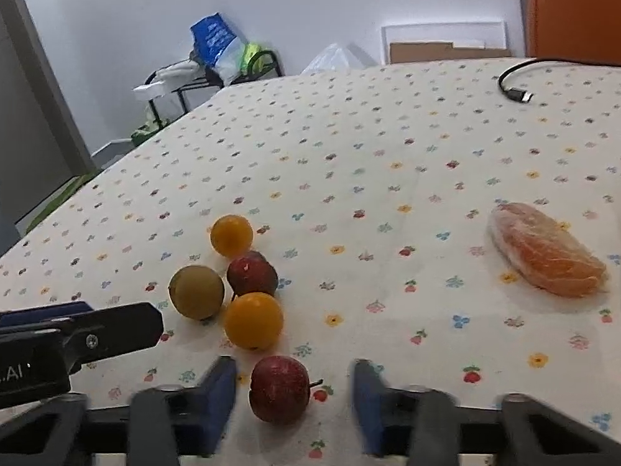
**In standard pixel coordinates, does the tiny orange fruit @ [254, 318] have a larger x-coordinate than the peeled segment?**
no

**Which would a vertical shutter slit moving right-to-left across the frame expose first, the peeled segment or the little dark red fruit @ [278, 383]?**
the peeled segment

